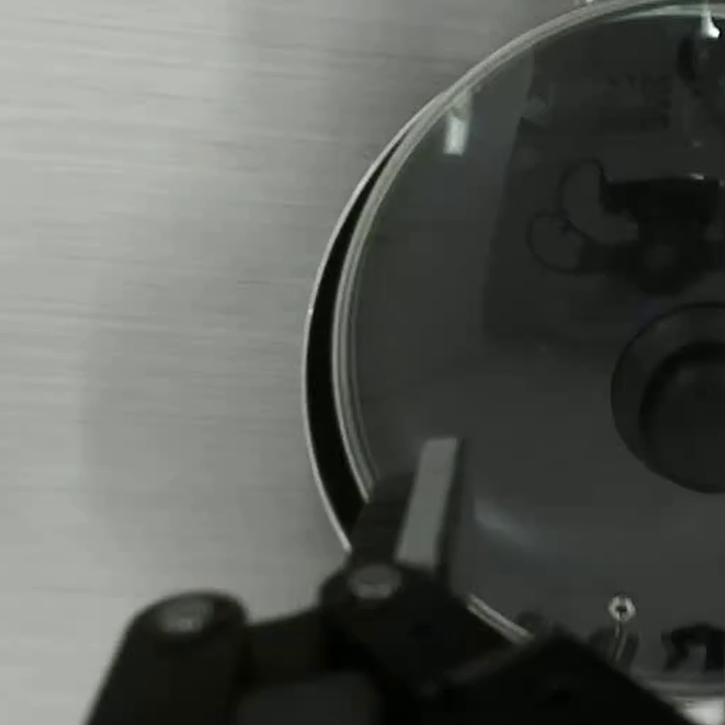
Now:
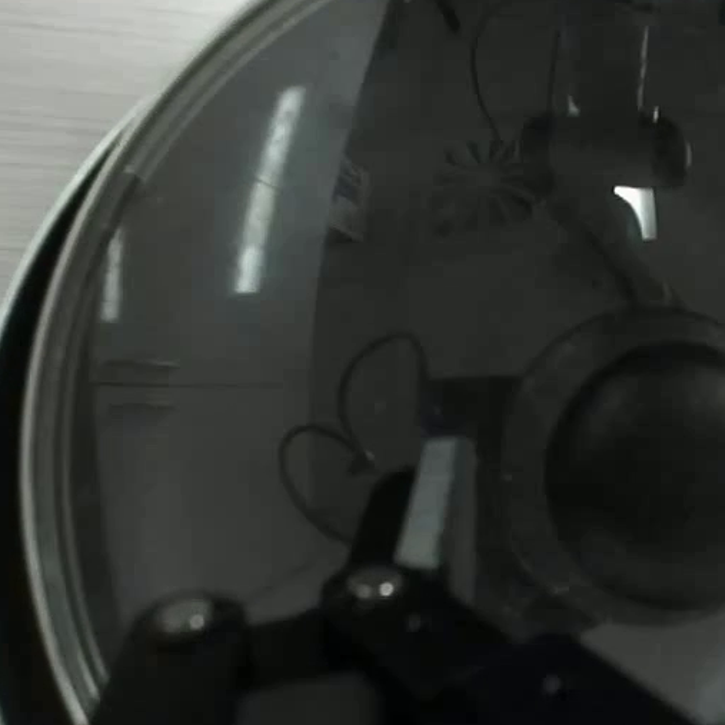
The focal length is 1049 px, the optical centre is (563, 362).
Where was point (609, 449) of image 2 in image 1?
[690, 398]
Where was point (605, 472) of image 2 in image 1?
[686, 410]
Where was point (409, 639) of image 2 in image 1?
on the gripper
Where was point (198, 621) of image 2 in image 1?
on the gripper
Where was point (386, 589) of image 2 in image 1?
on the gripper
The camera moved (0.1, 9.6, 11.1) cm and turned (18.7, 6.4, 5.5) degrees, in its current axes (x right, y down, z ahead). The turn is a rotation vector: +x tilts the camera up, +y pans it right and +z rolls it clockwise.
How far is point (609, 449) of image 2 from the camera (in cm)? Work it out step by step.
In image 1: (690, 398)
Lens distortion: small
Without the rotation = (690, 398) rotated by (-18.7, -6.4, -5.5) degrees = (596, 748)
Disparity in y = 748 − 449 = 299 px
Pixels from centre = 748 − 362 = 386 px
Depth = (focal length × move down − pixels from centre × move ahead) / disparity = (1049 × 9.6 − 386 × 11.1) / 299 = (10070.4 − 4284.6) / 299 = 5785.8 / 299 = 19.4 cm
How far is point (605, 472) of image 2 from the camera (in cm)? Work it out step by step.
In image 1: (686, 410)
Lens distortion: small
Without the rotation = (686, 410) rotated by (-18.7, -6.4, -5.5) degrees = (593, 762)
Disparity in y = 762 − 472 = 290 px
Pixels from centre = 762 − 362 = 400 px
Depth = (focal length × move down − pixels from centre × move ahead) / disparity = (1049 × 9.6 − 400 × 11.1) / 290 = (10070.4 − 4440) / 290 = 5630.4 / 290 = 19.4 cm
